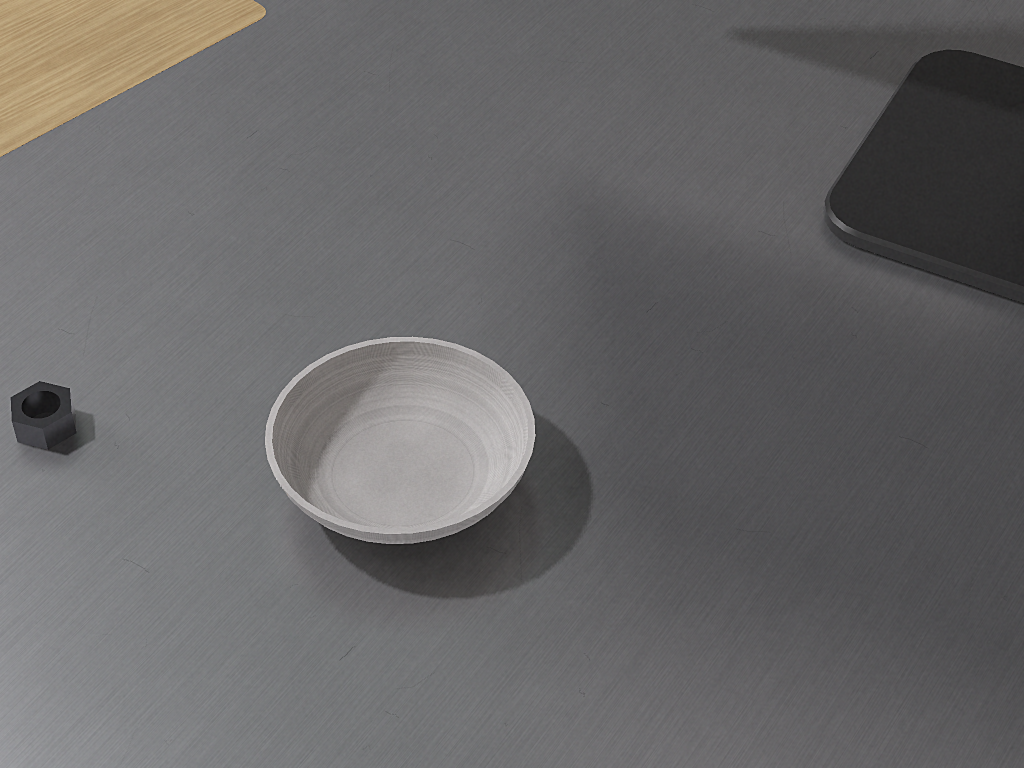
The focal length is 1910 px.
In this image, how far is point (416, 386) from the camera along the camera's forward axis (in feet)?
2.75

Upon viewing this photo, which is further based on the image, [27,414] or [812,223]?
[812,223]

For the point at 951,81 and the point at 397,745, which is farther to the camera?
the point at 951,81

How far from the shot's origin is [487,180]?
959 millimetres

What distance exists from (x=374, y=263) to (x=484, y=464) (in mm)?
146

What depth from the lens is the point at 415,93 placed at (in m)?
1.01

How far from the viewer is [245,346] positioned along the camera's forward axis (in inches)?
34.44

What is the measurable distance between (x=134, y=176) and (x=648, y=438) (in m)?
0.31

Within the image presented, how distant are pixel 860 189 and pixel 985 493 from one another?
7.58 inches

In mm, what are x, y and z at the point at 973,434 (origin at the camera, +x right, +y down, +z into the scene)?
(202, 22, 836)

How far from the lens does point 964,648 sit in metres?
0.76

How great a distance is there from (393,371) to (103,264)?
6.71 inches

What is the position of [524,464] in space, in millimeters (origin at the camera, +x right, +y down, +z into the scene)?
(5, 33, 783)

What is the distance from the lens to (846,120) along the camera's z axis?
99.3 cm

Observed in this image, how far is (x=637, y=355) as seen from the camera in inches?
34.28

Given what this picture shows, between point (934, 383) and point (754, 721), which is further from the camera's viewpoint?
point (934, 383)

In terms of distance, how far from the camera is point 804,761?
718 mm

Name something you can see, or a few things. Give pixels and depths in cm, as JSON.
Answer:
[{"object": "bowl", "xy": [400, 439], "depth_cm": 82.8}]
